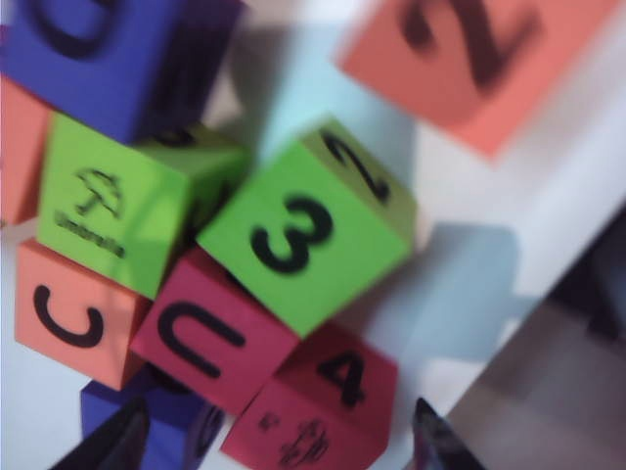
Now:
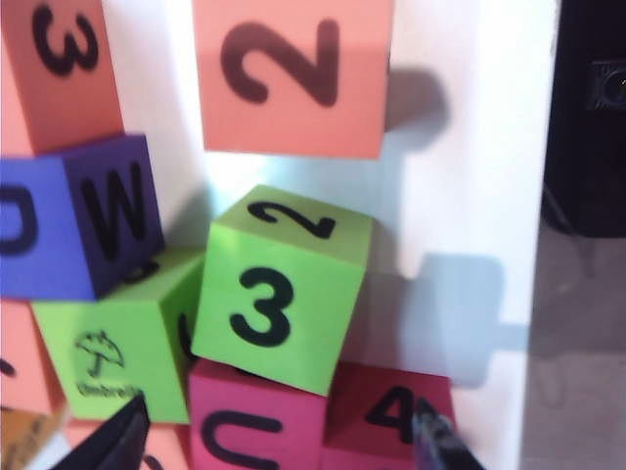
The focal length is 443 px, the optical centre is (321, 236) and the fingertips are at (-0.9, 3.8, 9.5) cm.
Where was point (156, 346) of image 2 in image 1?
[162, 217]
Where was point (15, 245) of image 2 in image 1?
[74, 44]
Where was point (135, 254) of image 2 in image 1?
[176, 117]
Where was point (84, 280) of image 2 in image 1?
[124, 118]
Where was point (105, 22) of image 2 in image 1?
out of view
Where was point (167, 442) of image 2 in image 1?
[122, 306]
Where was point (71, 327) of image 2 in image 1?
[83, 157]
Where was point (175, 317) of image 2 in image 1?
[191, 199]
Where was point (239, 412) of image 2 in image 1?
[210, 314]
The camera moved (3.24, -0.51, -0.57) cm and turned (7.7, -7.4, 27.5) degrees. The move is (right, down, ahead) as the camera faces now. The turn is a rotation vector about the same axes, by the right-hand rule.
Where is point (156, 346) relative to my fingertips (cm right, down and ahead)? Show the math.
In image 1: (162, 217)
Lens distortion: small
With the camera's turn undone = (162, 217) rotated by (-7.7, 7.4, -27.5) degrees = (243, 335)
Parallax in x = 243 - 156 = 87 px
Pixels from centre = 243 - 321 = -78 px
Depth = (focal length * move right - pixels from centre * move ahead) / parallax = (443 * 3.24 - (-78) * (-0.57)) / 87 = (1435.32 - 44.46) / 87 = 1390.86 / 87 = 16.0 cm
Right of the camera = (x - centre x) * depth / focal length = (156 - 321) * 16.0 / 443 = -6.0 cm
Down from the camera = (y - centre y) * depth / focal length = (346 - 236) * 16.0 / 443 = 4.0 cm
From the fingertips = (right, down, depth) - fingertips = (-6.0, 4.0, 16.0) - (-0.9, 3.8, 9.5) = (-5.1, 0.2, 6.5) cm
Would the fingertips close on that exact spot? no
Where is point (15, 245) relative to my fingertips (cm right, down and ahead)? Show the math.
In image 1: (74, 44)
Lens distortion: small
With the camera's turn undone = (74, 44) rotated by (-7.7, 7.4, -27.5) degrees = (108, 227)
Parallax in x = 108 - 15 = 93 px
Pixels from centre = 108 - 321 = -213 px
Depth = (focal length * move right - pixels from centre * move ahead) / parallax = (443 * 3.24 - (-213) * (-0.57)) / 93 = (1435.32 - 121.41) / 93 = 1313.91 / 93 = 14.1 cm
Right of the camera = (x - centre x) * depth / focal length = (15 - 321) * 14.1 / 443 = -9.7 cm
Down from the camera = (y - centre y) * depth / focal length = (245 - 236) * 14.1 / 443 = 0.3 cm
From the fingertips = (right, down, depth) - fingertips = (-9.7, 0.3, 14.1) - (-0.9, 3.8, 9.5) = (-8.8, -3.5, 4.6) cm
Would the fingertips close on that exact spot? no
